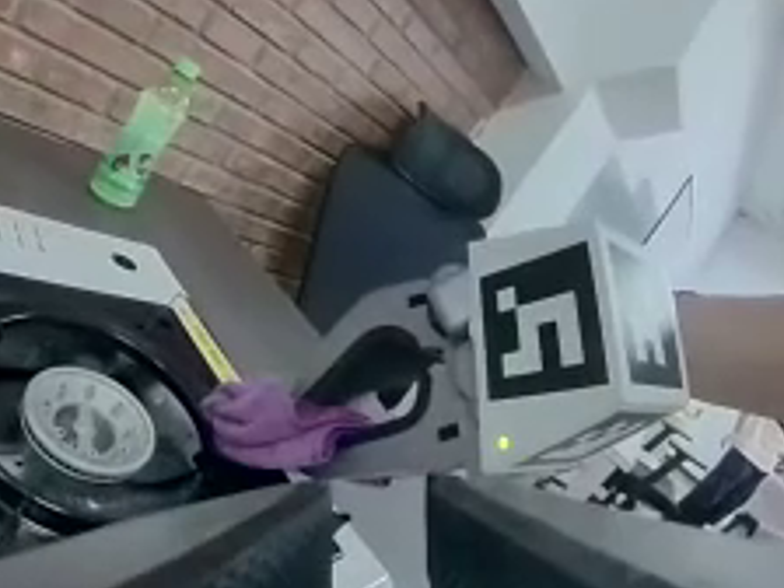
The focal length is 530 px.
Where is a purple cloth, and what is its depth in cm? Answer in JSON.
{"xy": [264, 428], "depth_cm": 25.2}
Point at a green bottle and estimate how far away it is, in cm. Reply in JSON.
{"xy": [124, 173], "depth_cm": 64.1}
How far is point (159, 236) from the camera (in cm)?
66.9
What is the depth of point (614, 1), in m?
1.209
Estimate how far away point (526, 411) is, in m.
0.180
